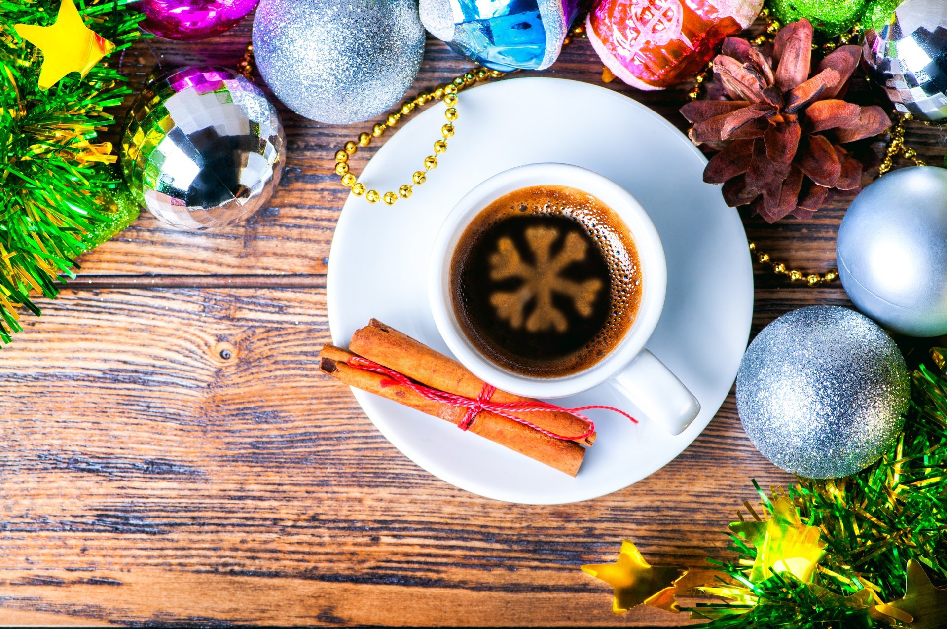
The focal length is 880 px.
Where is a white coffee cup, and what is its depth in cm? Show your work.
Pixel: (625, 353)
Opposite edges: (466, 194), (693, 420)
Size in pixels = sqrt((693 - 466)^2 + (420 - 194)^2) = 320 px
Real size: about 10.3 cm
Distance from the camera = focal length * real size / size in pixels = 880 * 10.3 / 320 = 28.3 cm
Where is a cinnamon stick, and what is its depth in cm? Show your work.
Pixel: (454, 415)
Opposite edges: (319, 356), (580, 462)
Size in pixels = sqrt((580 - 319)^2 + (462 - 356)^2) = 282 px
Real size: about 9.7 cm
Distance from the camera = focal length * real size / size in pixels = 880 * 9.7 / 282 = 30.3 cm
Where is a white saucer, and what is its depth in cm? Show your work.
Pixel: (502, 146)
Opposite edges: (377, 154), (725, 396)
Size in pixels = sqrt((725 - 377)^2 + (396 - 154)^2) = 424 px
Real size: about 14.7 cm
Distance from the camera = focal length * real size / size in pixels = 880 * 14.7 / 424 = 30.5 cm
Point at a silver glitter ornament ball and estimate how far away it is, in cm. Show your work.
Pixel: (822, 391)
Opposite edges: (763, 454), (883, 331)
Size in pixels = sqrt((883 - 763)^2 + (454 - 331)^2) = 172 px
Real size: about 5.5 cm
Distance from the camera = focal length * real size / size in pixels = 880 * 5.5 / 172 = 28.1 cm
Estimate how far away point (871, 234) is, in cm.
28.5
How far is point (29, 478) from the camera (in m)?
0.334
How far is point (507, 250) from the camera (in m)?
0.309
